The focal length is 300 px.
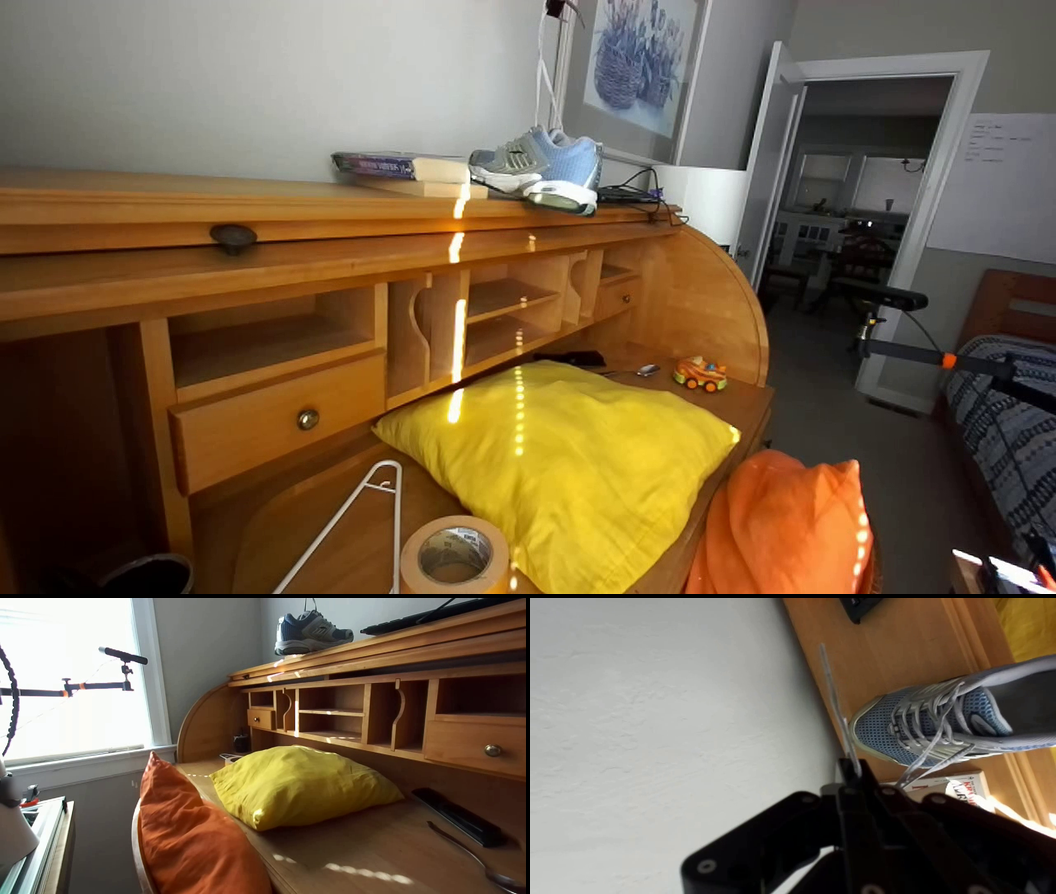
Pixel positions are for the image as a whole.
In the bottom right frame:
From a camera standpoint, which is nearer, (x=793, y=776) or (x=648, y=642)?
(x=648, y=642)

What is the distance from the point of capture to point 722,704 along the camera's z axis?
16.43 inches

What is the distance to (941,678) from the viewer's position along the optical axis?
14.51 inches

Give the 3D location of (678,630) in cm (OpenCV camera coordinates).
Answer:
(-15.6, -15.4, 40.2)

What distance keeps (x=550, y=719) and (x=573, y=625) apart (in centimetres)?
11.0

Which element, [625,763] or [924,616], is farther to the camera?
[924,616]

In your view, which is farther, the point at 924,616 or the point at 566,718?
the point at 924,616

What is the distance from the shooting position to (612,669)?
339mm

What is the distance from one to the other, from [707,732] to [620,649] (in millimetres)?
136

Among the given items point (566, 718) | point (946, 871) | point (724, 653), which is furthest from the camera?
point (724, 653)

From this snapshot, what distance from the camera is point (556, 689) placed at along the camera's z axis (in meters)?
0.301

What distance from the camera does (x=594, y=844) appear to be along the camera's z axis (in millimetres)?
289

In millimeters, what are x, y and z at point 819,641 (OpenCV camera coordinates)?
(38, -166, 475)

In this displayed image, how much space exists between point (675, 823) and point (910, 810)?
0.298 metres

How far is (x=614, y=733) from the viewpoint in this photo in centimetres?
32.4

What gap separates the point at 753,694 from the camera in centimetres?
45.4

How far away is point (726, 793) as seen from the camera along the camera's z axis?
1.278 feet

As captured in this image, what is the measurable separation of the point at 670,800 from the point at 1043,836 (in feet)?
1.088

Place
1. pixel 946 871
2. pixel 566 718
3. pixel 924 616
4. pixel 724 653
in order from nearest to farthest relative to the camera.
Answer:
pixel 946 871, pixel 566 718, pixel 924 616, pixel 724 653

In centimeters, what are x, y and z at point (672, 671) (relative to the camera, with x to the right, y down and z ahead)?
(-15.5, -9.5, 38.3)

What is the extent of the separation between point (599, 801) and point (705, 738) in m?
0.136

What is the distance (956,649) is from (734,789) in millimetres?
318

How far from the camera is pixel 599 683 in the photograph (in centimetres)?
32.7
